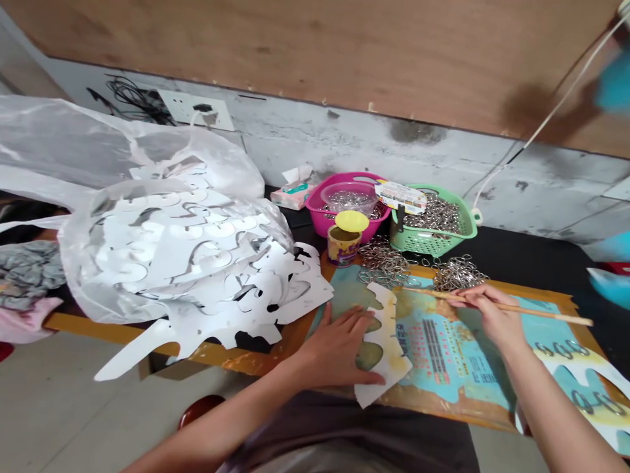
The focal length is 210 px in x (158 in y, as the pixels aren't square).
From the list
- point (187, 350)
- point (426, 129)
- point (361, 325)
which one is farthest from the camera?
point (426, 129)

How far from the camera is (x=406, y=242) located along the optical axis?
1.459 feet

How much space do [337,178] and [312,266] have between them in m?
0.330

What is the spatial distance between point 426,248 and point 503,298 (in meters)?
0.211

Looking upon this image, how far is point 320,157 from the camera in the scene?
1.977 ft

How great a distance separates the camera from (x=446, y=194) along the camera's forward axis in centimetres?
52.7

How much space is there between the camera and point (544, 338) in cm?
30.4

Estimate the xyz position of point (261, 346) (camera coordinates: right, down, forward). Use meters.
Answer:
(-0.080, 0.225, 0.341)

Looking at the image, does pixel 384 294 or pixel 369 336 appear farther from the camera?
pixel 384 294

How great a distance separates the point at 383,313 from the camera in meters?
0.363

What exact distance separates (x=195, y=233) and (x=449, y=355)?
0.479 metres

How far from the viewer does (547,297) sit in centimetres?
36.1

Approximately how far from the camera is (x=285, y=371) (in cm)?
27.5

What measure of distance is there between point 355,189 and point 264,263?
0.382 meters

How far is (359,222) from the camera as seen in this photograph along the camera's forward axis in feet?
1.277

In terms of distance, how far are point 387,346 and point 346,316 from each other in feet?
0.305

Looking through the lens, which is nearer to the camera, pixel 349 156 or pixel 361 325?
pixel 361 325

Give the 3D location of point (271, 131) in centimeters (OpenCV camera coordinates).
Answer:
(-10.9, -37.1, 59.3)

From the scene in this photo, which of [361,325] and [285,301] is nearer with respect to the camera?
[361,325]

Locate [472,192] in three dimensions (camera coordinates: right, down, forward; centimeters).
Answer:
(43.7, -16.4, 49.3)

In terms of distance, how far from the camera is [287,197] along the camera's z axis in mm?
624

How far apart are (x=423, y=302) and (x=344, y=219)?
10.82 inches

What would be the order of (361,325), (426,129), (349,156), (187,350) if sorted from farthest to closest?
(349,156) → (426,129) → (187,350) → (361,325)
